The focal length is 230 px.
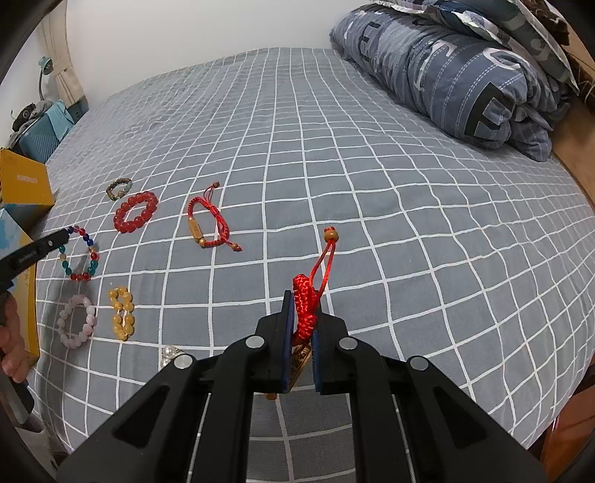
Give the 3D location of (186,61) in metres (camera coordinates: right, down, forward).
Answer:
(-0.564, -0.868, 0.730)

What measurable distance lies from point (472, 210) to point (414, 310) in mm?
160

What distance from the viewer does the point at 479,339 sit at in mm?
140

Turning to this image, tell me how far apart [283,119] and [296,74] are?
0.399m

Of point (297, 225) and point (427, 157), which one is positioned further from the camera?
point (427, 157)

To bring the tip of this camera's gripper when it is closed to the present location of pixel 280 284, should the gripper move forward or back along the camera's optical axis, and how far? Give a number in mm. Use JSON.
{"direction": "forward", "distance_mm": 57}

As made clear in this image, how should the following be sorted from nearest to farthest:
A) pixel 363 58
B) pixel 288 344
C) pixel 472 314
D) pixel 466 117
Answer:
pixel 288 344 < pixel 472 314 < pixel 466 117 < pixel 363 58

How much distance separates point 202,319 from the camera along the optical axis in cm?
16.7

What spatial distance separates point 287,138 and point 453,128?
0.336 m

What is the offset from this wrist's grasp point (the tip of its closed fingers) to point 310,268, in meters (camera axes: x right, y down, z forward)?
(0.005, -0.014, 0.065)

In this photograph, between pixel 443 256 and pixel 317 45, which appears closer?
pixel 443 256

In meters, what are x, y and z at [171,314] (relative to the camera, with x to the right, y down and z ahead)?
(-0.114, 0.063, 0.168)

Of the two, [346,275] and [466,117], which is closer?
[346,275]

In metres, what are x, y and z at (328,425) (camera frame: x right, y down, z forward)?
(0.017, 0.125, 0.118)

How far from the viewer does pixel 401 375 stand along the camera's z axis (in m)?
0.061

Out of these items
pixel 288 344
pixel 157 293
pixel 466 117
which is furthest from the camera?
pixel 466 117

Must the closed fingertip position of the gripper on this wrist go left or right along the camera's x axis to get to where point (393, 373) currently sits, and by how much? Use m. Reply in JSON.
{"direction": "right", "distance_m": 0.028}

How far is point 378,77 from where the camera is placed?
0.541 meters

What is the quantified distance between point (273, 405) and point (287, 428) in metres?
0.020

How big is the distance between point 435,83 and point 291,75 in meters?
0.497

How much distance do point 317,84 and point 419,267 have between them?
62.0cm

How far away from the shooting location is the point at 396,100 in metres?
0.503

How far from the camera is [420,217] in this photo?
0.220 m

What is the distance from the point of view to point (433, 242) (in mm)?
201

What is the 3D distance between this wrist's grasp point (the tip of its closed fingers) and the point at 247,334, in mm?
65

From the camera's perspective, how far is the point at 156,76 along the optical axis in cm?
72.1

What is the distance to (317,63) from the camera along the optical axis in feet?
2.206
